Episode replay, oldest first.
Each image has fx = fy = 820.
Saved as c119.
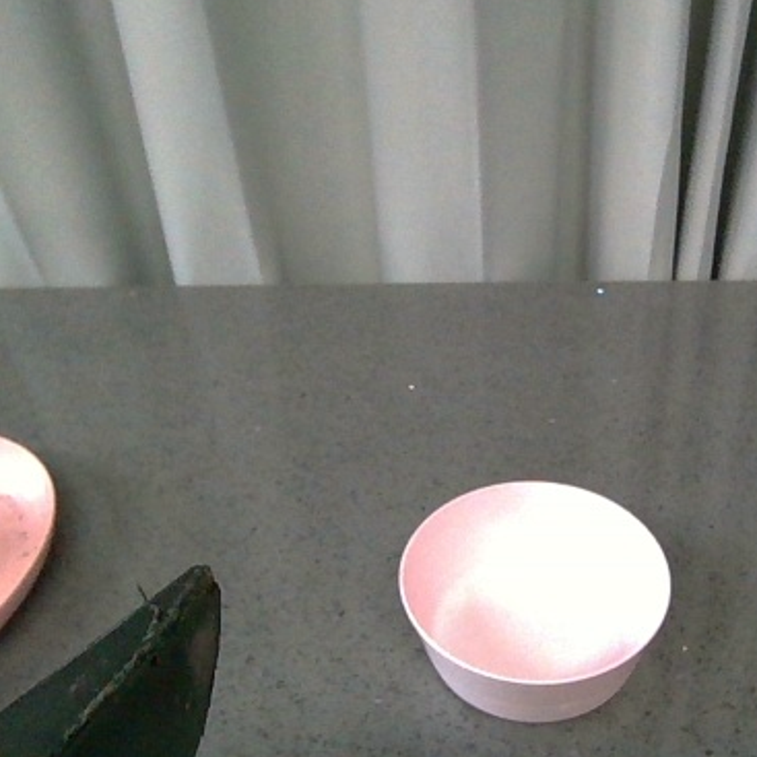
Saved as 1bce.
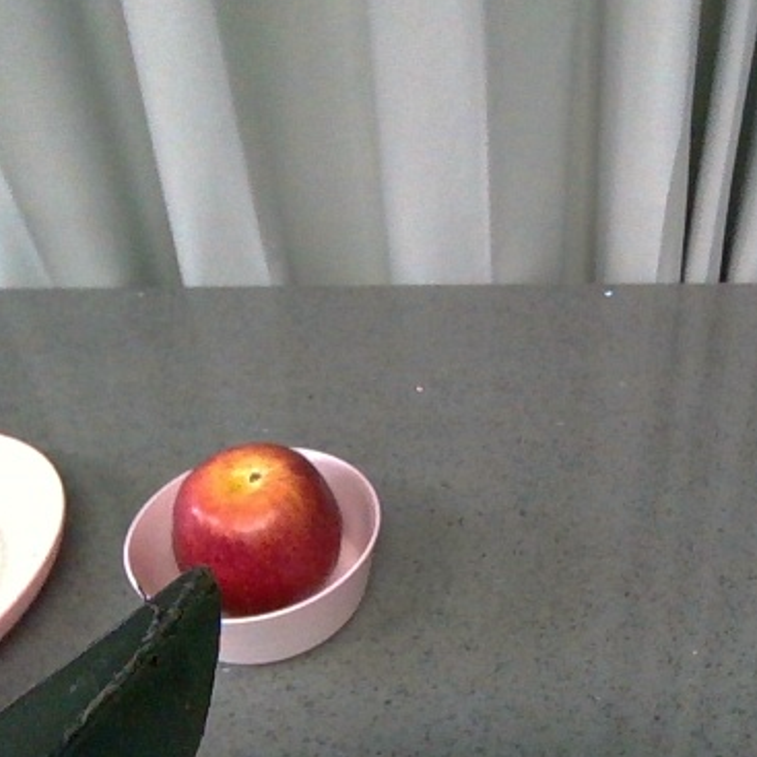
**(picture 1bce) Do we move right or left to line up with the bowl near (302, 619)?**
Should be left.

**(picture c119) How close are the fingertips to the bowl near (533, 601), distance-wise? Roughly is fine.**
Estimated at 31 cm.

